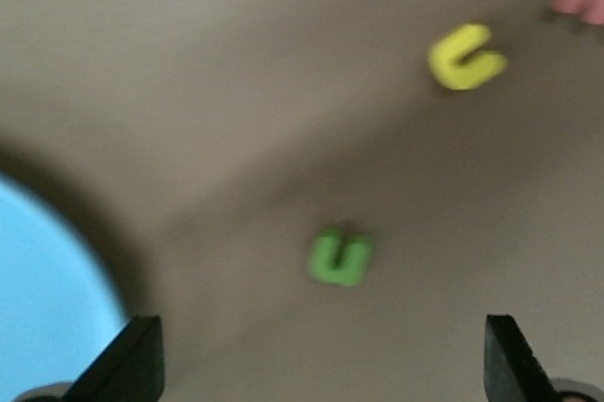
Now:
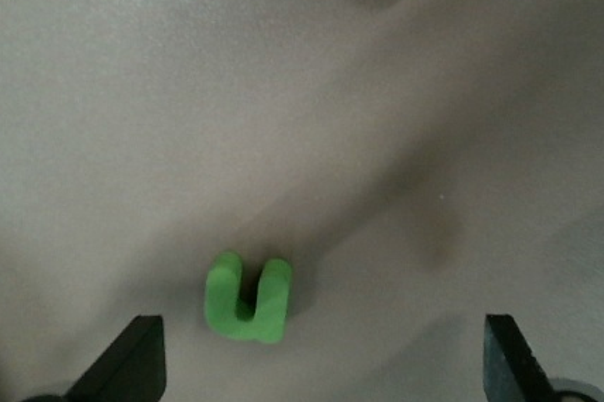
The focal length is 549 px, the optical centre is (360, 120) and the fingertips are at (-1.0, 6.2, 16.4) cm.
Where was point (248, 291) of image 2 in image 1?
[339, 250]
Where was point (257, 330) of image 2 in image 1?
[340, 277]
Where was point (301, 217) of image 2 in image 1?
[380, 210]
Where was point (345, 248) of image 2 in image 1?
[404, 232]
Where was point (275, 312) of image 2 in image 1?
[356, 267]
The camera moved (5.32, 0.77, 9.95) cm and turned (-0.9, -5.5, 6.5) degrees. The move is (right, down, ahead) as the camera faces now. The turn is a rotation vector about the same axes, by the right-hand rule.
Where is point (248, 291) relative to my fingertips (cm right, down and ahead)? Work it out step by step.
In image 1: (339, 250)
Lens distortion: small
With the camera's turn undone = (339, 250) rotated by (0.9, 5.5, -6.5) degrees = (406, 240)
Shift in x = 406 - 248 = 158 px
Pixels from centre = 406 - 360 = 46 px
Depth = (focal length · move right - pixels from centre · move ahead) / shift = (549 · 5.32 - 46 · 9.95) / 158 = (2920.68 - 457.7) / 158 = 2462.98 / 158 = 15.6 cm
Right of the camera = (x - centre x) · depth / focal length = (248 - 360) · 15.6 / 549 = -3.2 cm
Down from the camera = (y - centre y) · depth / focal length = (291 - 120) · 15.6 / 549 = 4.9 cm
Offset = (right, down, depth) - fingertips = (-3.2, 4.9, 15.6) - (-1.0, 6.2, 16.4) = (-2.2, -1.3, -0.8) cm
Between the fingers? maybe
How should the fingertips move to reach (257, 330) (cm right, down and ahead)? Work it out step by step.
In image 1: (340, 277)
Lens distortion: small
With the camera's turn undone = (340, 277) rotated by (0.9, 5.5, -6.5) degrees = (410, 266)
Shift in x = 410 - 257 = 153 px
Pixels from centre = 410 - 360 = 50 px
Depth = (focal length · move right - pixels from centre · move ahead) / shift = (549 · 5.32 - 50 · 9.95) / 153 = (2920.68 - 497.5) / 153 = 2423.18 / 153 = 15.8 cm
Right of the camera = (x - centre x) · depth / focal length = (257 - 360) · 15.8 / 549 = -3.0 cm
Down from the camera = (y - centre y) · depth / focal length = (330 - 120) · 15.8 / 549 = 6.0 cm
Offset = (right, down, depth) - fingertips = (-3.0, 6.0, 15.8) - (-1.0, 6.2, 16.4) = (-2.0, -0.2, -0.6) cm
Between the fingers? yes
